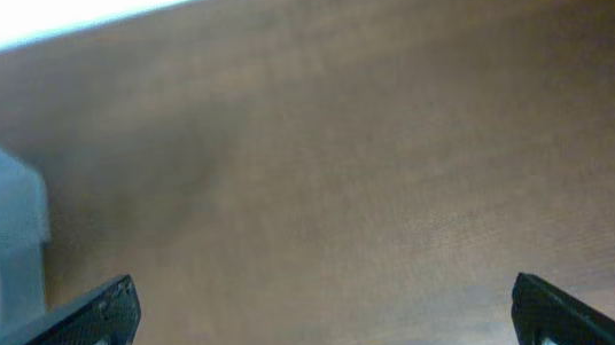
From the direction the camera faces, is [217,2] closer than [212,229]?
No

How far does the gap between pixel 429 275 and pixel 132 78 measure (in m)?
0.349

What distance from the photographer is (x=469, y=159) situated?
1.107 feet

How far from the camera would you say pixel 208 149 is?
1.172 ft

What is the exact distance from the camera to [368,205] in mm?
328

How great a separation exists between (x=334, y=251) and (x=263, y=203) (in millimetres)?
76

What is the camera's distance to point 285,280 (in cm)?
31.0

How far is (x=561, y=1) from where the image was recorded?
396 millimetres

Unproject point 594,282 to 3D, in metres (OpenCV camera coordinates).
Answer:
(0.232, 0.089, 0.295)

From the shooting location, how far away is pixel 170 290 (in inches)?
12.33

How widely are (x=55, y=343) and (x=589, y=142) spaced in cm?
41.2

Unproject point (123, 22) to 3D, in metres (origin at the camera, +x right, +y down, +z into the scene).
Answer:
(-0.209, -0.171, 0.421)

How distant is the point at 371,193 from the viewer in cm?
33.2

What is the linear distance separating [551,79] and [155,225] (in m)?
0.405

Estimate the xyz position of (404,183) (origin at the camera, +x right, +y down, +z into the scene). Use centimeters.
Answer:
(8.7, 1.0, 33.3)

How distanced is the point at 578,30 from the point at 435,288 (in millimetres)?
318

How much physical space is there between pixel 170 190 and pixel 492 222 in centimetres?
28.7

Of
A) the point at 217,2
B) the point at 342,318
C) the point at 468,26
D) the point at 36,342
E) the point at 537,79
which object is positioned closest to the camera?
the point at 36,342

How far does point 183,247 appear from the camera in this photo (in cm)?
32.5

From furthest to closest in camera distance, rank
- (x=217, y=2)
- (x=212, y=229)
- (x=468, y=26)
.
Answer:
(x=217, y=2) → (x=468, y=26) → (x=212, y=229)

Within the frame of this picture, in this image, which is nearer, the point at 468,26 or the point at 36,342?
the point at 36,342

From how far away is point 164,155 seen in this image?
35.7cm

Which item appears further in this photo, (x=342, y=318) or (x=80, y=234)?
(x=80, y=234)
